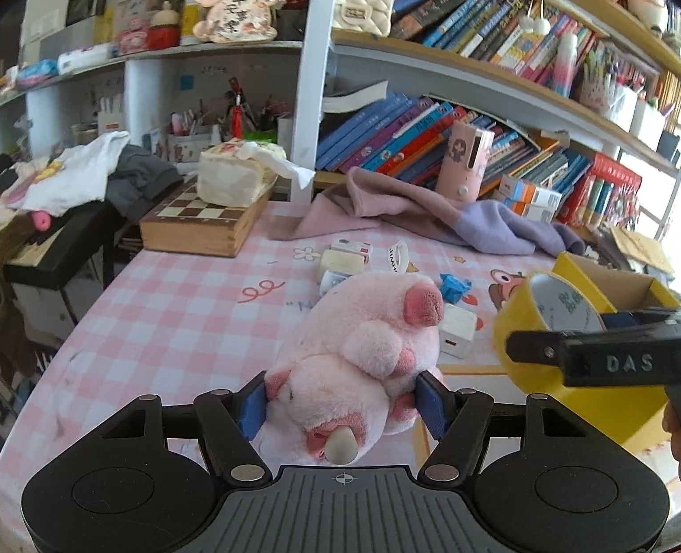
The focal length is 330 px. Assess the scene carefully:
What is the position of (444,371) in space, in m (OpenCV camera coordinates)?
(0.104, 0.094, 0.311)

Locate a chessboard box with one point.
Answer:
(202, 221)

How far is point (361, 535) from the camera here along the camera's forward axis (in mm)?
42

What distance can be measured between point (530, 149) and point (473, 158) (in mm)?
205

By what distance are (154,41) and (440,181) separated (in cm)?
66.6

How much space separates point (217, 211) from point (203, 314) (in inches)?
6.50

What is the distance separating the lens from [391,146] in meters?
0.631

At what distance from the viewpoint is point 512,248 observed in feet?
1.780

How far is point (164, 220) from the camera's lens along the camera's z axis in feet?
1.328

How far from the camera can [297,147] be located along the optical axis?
55.5 centimetres

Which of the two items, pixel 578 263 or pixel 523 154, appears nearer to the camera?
pixel 578 263

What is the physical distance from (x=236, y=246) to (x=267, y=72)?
56.7 cm

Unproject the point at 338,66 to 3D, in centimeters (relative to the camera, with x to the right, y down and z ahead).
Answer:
(-0.8, -52.5, 70.9)

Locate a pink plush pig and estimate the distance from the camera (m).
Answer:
(358,349), 0.122 m

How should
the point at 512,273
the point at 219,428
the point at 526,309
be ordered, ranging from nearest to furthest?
1. the point at 219,428
2. the point at 526,309
3. the point at 512,273

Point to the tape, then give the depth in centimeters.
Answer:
[562,309], 21.3 centimeters

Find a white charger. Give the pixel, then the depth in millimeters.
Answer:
(455, 336), 322 millimeters

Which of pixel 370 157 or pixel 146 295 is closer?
pixel 146 295

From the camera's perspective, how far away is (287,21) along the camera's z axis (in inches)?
19.31

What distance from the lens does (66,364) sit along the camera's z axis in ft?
0.787

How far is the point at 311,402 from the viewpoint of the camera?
0.372 ft
